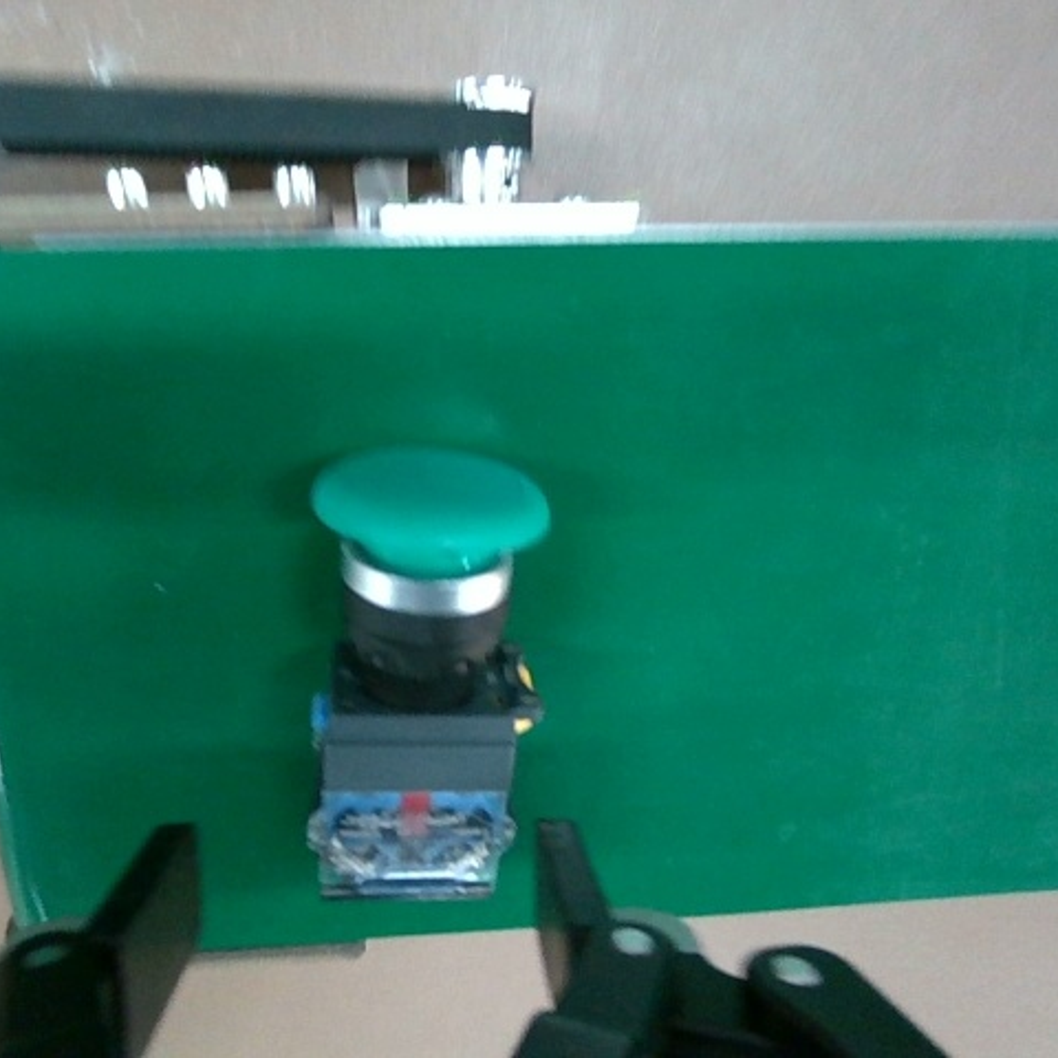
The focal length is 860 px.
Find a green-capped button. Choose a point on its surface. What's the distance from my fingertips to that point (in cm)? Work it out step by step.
Where the fingertips would meet: at (367, 861), depth ≈ 16.4 cm
Green-capped button: at (430, 512), depth ≈ 14.2 cm
Ahead = object depth − fingertip depth = 14.2 − 16.4 = -2.2 cm
Right of the fingertips ≈ 1.2 cm
Down from the fingertips ≈ -6.7 cm
Distance = √(ahead² + right² + down²) = √((-2.2)² + 1.2² + (-6.7)²) = 7.2 cm
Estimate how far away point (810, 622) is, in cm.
17.4
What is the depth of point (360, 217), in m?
0.15
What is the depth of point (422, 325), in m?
0.15
